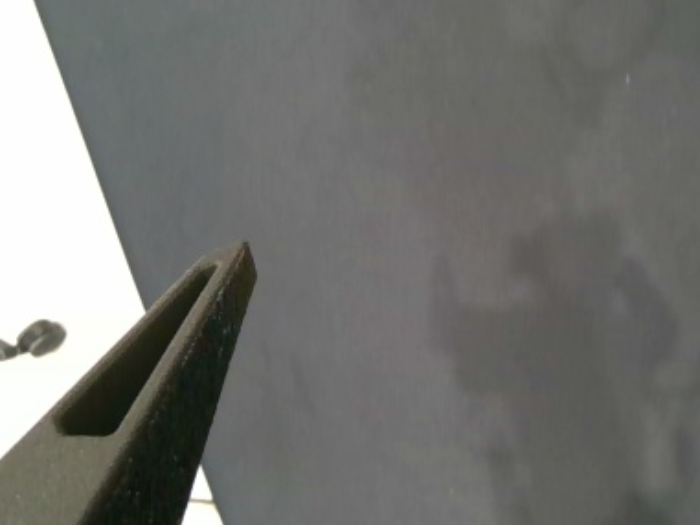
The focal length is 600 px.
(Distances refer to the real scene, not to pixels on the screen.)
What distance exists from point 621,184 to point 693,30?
0.276 feet

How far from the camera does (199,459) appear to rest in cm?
9.9

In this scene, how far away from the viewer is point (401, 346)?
0.354 meters

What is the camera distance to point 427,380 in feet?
1.153

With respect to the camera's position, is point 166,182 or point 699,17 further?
point 166,182

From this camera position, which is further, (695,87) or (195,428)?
(695,87)

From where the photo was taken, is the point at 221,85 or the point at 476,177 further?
the point at 221,85

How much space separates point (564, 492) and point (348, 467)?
0.439 feet

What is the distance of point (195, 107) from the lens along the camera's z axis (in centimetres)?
38.0

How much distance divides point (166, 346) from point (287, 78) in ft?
0.936

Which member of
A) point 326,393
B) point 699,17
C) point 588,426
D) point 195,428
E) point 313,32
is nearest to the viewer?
point 195,428

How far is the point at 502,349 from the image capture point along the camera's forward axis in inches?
13.17

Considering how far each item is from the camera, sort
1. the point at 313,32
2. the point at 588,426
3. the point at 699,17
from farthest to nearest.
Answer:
the point at 313,32
the point at 588,426
the point at 699,17

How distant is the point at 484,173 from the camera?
1.073 ft

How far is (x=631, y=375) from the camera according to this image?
31.1 cm

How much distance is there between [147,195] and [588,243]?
0.271 m

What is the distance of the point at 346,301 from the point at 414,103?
0.122 metres

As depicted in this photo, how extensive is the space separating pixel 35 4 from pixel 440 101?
0.876 feet

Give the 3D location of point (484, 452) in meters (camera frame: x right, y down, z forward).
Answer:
(0.080, 0.114, 0.344)

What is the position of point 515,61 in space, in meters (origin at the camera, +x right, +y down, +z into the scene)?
(0.090, -0.109, 0.315)

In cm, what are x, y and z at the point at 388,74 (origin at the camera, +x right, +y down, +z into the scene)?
(2.3, -10.6, 33.9)

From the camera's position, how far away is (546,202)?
0.317 meters

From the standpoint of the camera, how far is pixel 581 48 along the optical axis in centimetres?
30.3
